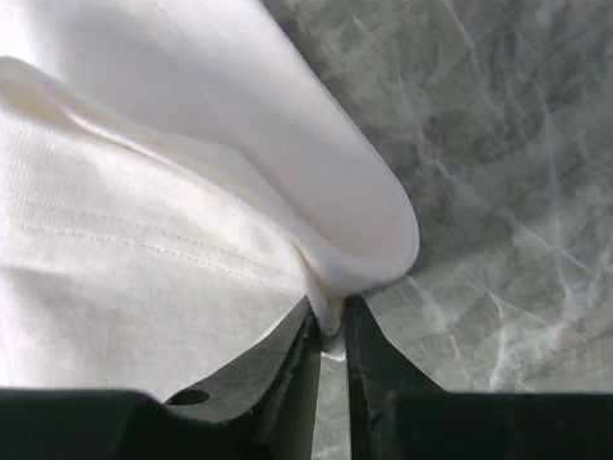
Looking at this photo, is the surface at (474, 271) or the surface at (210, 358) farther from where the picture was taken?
surface at (210, 358)
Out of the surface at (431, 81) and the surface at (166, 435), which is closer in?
surface at (166, 435)
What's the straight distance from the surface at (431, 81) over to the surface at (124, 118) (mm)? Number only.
73
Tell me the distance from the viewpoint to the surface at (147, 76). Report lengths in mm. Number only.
119
